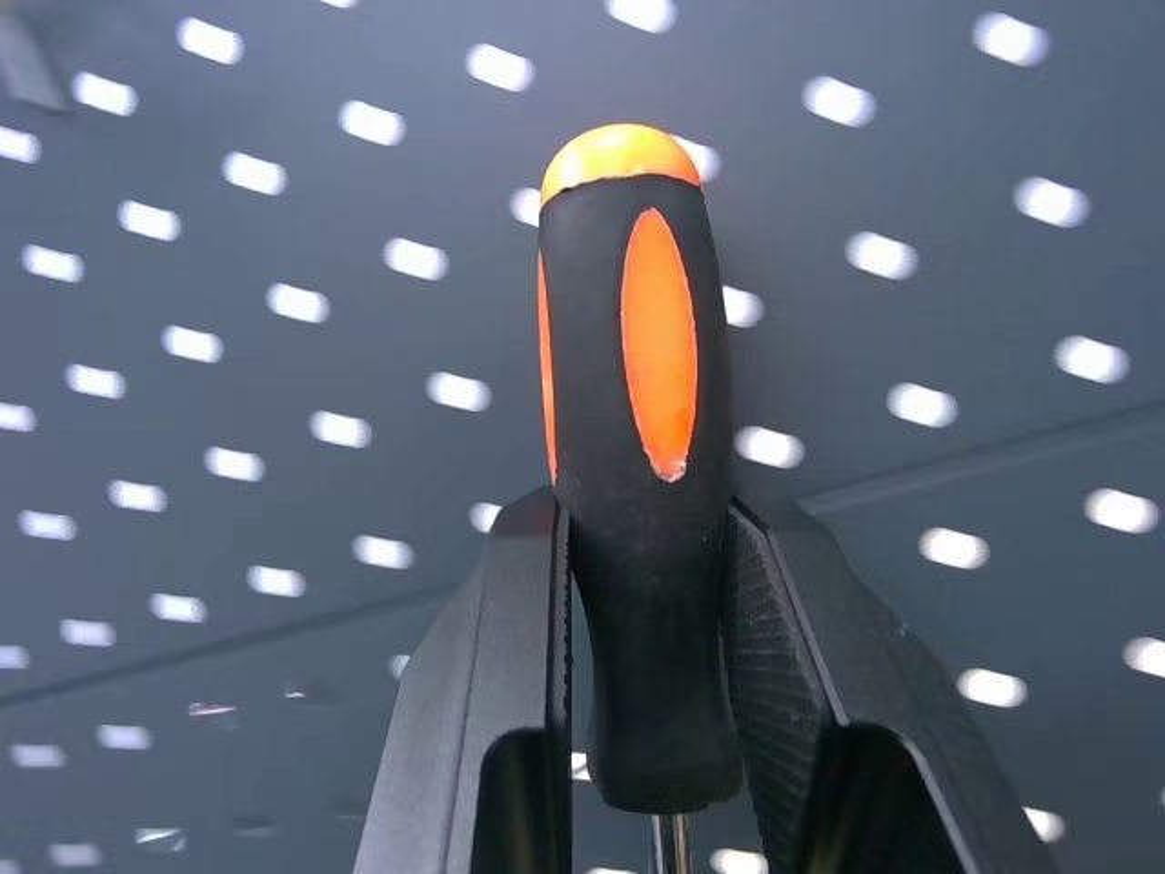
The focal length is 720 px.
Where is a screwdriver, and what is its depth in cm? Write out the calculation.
Pixel: (632, 332)
Endpoints: (561, 502), (728, 494)
Size in the image = sqrt((728 - 561)^2 + (502 - 494)^2) = 167 px
Actual size ≈ 2.0 cm
Distance = focal length * actual size / size in the image = 720 * 2.0 / 167 = 8.6 cm
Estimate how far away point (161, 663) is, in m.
0.15
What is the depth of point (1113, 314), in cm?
11.7
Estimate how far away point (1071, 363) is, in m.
0.12
